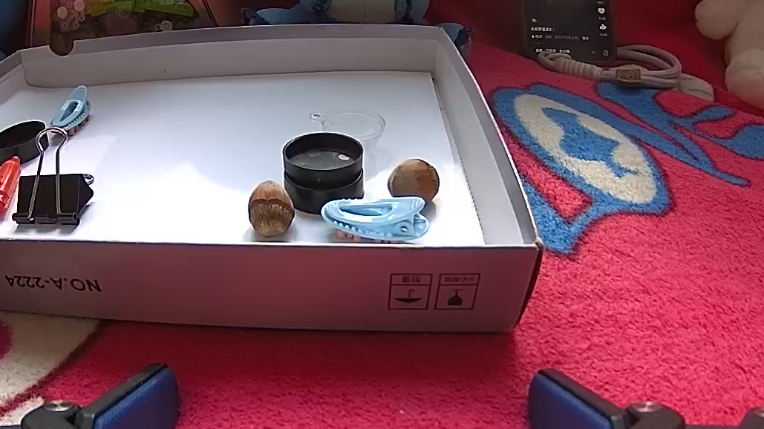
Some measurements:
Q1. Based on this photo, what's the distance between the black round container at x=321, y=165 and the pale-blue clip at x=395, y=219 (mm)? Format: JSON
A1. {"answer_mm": 47}

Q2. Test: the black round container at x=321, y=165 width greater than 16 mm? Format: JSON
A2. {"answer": true}

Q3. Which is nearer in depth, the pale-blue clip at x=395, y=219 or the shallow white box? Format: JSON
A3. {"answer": "pale-blue clip"}

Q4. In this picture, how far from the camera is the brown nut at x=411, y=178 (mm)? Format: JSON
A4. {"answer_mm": 217}

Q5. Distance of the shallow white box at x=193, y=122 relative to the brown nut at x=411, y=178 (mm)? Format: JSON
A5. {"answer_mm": 137}

